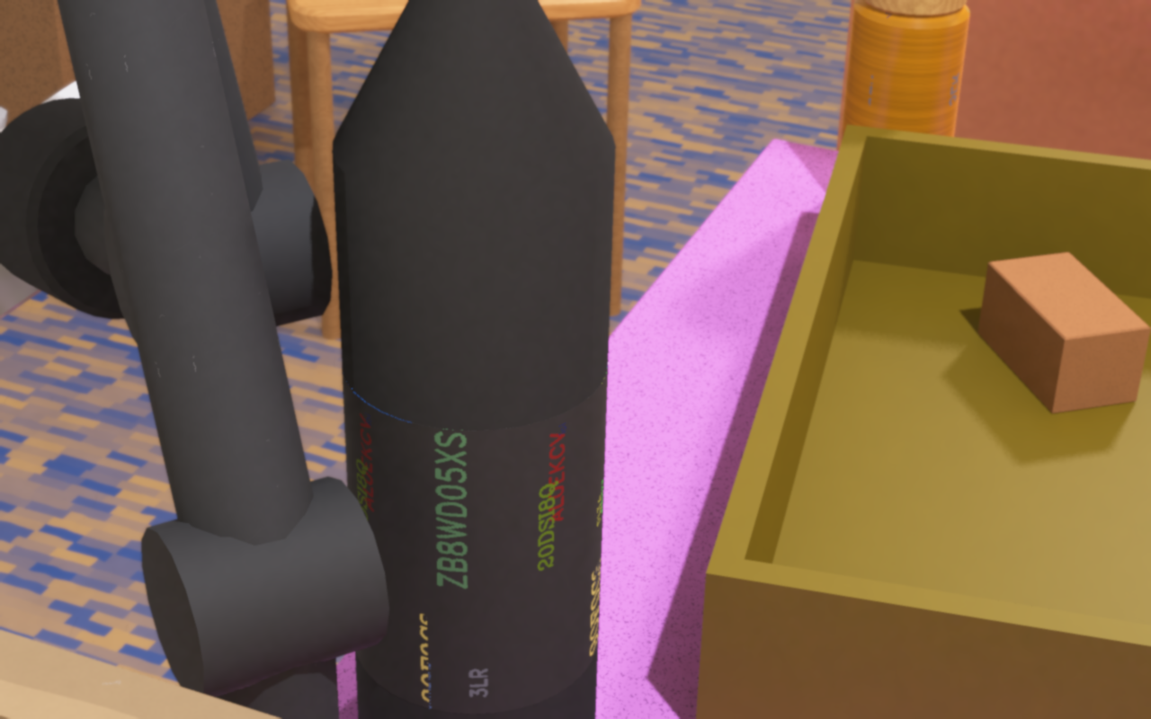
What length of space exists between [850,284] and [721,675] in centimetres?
36.2

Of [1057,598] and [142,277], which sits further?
[1057,598]

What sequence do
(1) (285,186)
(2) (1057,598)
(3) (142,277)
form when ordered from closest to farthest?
(3) (142,277) → (1) (285,186) → (2) (1057,598)

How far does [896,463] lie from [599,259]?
0.310m

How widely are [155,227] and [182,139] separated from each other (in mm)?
26

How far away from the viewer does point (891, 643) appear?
0.677 meters

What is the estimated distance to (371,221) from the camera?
0.584 meters

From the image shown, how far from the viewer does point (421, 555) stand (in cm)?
63.7

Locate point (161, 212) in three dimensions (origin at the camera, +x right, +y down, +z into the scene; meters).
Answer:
(-0.118, -0.042, 0.555)

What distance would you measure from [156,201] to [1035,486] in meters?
0.454

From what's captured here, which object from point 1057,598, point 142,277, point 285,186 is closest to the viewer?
point 142,277

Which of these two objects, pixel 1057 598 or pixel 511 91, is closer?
pixel 511 91

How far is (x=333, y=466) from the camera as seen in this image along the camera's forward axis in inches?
92.10

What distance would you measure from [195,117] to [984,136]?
88.2 centimetres

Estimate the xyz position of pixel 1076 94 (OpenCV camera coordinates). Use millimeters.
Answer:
(334, -177, 1304)

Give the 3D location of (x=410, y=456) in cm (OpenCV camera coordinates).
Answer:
(-5.2, 3.1, 61.9)

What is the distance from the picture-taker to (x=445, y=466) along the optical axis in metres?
0.616

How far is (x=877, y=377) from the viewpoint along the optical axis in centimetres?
93.7

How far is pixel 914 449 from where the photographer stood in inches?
34.77

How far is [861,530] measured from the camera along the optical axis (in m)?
0.828

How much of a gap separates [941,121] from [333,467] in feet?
4.578

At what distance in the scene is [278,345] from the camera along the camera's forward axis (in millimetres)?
579
